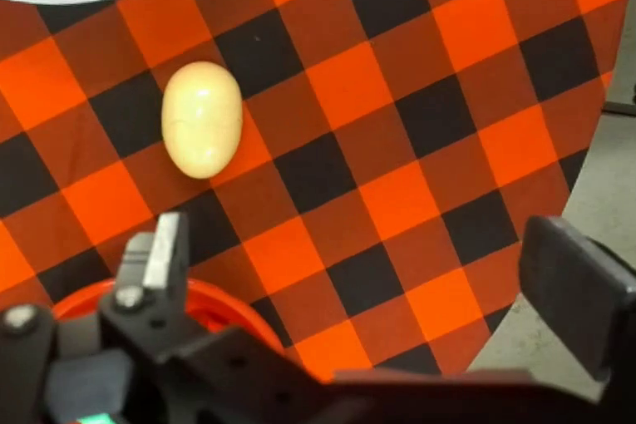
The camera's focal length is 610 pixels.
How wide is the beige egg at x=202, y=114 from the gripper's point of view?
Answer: The breadth of the beige egg at x=202, y=114 is about 4.2 centimeters.
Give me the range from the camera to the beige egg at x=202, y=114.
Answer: Seen from the camera, the beige egg at x=202, y=114 lies at a depth of 31.5 centimeters.
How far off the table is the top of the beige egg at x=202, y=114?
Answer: Measured up from the table, the highest point of the beige egg at x=202, y=114 is at 4.4 centimeters.
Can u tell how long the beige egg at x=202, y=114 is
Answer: Physically, the beige egg at x=202, y=114 is about 6.2 centimeters in length.
